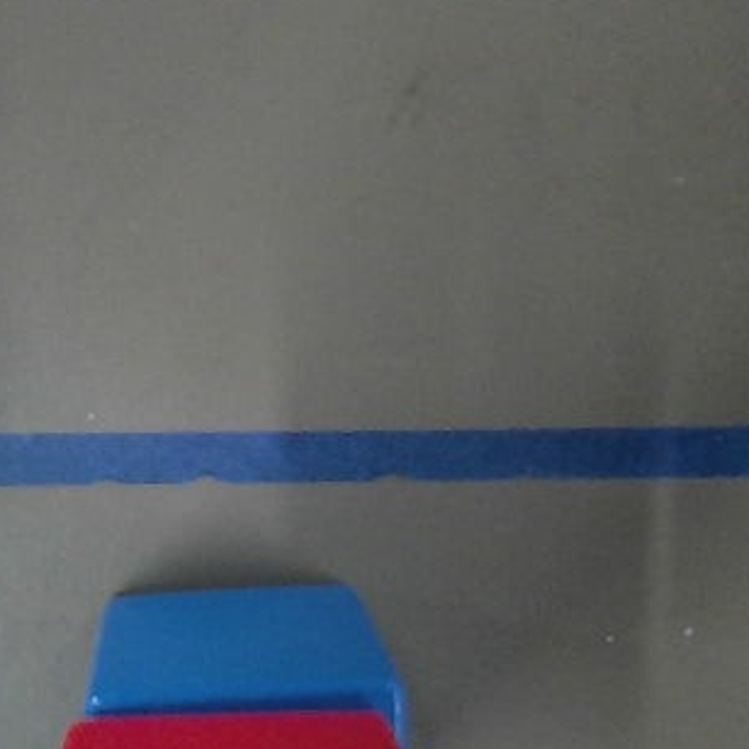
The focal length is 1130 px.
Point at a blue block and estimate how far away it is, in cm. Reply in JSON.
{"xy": [258, 650], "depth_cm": 18.8}
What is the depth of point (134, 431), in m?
0.212
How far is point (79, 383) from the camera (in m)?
0.210
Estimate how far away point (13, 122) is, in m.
0.200
